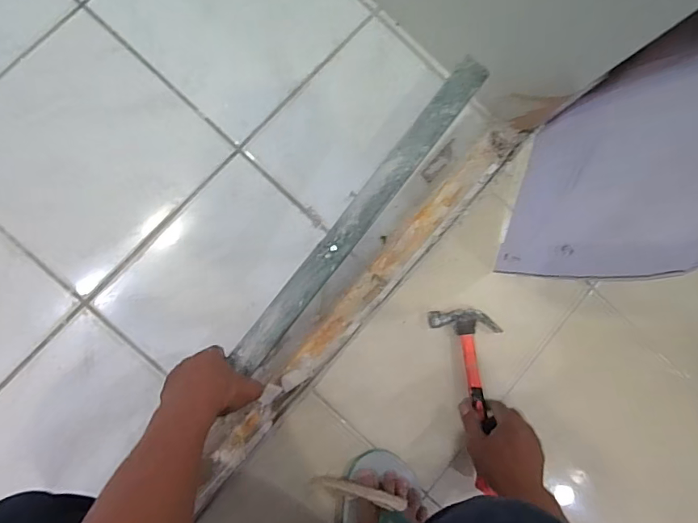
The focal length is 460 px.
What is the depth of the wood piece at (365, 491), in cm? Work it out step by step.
Endpoints: (314, 477), (407, 507)
Physical span ≈ 12.8 cm
Span in the image = √((407 − 314)² + (507 − 477)²) = 98 px
Depth = focal length × physical span ÷ span in the image = 460 × 12.8 ÷ 98 = 60.1 cm
